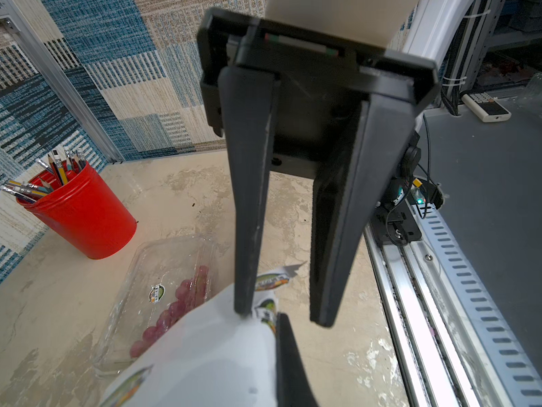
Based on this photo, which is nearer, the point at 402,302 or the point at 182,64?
the point at 402,302

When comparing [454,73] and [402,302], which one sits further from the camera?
[454,73]

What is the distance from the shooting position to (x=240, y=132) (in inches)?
3.14

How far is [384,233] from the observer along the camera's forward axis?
14.61 inches

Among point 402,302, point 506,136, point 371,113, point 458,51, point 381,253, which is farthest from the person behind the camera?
point 458,51

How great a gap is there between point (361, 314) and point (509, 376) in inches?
5.95

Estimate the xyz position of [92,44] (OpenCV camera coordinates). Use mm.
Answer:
(-441, -370, 566)

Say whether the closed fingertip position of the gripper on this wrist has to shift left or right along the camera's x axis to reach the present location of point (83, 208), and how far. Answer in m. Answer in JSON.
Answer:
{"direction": "left", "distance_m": 0.323}

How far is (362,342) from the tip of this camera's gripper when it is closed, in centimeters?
24.6

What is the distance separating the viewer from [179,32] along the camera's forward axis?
0.532m

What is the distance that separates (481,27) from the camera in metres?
0.500

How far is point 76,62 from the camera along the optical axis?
1.975 ft

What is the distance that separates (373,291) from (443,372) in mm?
103

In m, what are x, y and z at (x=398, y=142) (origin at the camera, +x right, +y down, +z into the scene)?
(0.047, -0.021, 0.081)

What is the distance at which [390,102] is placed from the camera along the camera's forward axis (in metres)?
0.081

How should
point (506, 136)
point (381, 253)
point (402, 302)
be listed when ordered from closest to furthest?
point (402, 302), point (381, 253), point (506, 136)

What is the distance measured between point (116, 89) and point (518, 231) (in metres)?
0.930

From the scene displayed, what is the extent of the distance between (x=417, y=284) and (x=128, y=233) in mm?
529

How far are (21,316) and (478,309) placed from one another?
706mm

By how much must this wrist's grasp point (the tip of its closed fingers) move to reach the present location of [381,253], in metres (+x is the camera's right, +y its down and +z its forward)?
(0.176, 0.027, 0.267)

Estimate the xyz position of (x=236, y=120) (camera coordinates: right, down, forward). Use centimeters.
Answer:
(-1.2, -2.7, 8.0)

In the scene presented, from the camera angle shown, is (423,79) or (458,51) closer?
(423,79)

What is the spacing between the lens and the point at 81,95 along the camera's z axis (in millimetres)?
661

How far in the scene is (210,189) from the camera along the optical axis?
21.72 inches

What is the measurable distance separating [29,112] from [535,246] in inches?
41.21

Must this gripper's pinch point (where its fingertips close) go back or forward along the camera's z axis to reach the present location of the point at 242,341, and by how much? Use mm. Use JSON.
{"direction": "back", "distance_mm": 28}

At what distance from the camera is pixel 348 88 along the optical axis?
0.083 m
